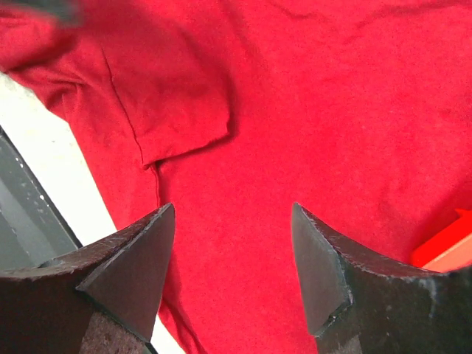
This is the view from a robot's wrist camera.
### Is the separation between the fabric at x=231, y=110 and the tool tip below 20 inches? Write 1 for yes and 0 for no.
1

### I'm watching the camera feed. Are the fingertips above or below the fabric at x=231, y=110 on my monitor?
below

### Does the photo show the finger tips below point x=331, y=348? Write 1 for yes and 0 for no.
0

